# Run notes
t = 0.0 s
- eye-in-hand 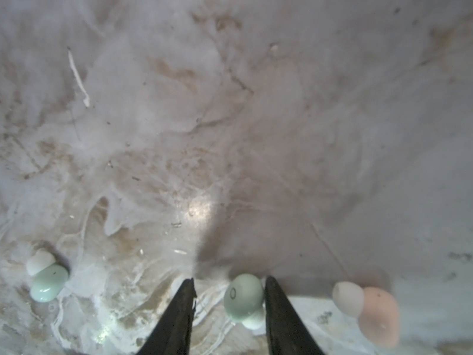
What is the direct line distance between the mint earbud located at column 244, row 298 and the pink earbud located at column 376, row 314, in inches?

2.0

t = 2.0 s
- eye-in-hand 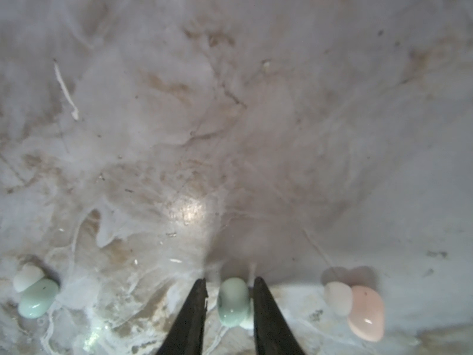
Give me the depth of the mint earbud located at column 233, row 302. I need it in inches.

3.7

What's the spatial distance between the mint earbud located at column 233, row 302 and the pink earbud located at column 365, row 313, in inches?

2.2

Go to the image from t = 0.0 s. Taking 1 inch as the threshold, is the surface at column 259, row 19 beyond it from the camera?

yes

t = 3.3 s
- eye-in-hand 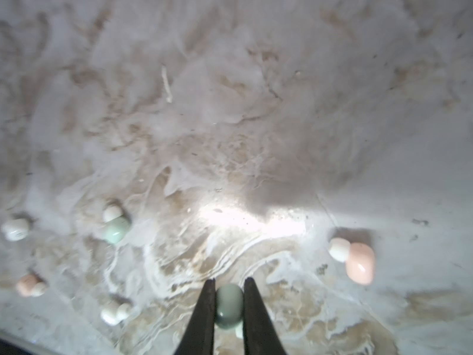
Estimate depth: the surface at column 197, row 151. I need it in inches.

4.9

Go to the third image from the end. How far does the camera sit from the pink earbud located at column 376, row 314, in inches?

3.0

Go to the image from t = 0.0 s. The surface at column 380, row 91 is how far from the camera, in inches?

2.4

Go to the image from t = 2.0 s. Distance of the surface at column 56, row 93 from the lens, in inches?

2.9

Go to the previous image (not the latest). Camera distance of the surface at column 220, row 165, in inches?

3.1

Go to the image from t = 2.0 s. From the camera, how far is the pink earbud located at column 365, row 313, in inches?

3.3

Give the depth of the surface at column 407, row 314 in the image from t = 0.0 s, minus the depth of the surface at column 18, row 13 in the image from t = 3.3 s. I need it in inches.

-1.3

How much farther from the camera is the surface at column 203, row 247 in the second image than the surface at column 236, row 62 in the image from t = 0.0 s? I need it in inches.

1.1

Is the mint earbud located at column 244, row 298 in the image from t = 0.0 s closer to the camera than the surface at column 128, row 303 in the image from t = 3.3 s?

yes

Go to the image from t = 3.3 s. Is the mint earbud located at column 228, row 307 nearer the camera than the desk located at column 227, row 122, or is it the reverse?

mint earbud

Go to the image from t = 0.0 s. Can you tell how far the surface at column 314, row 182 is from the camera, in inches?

3.0

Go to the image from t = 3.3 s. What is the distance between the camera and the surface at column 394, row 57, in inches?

3.5

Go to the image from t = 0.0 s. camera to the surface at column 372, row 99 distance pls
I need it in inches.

2.5

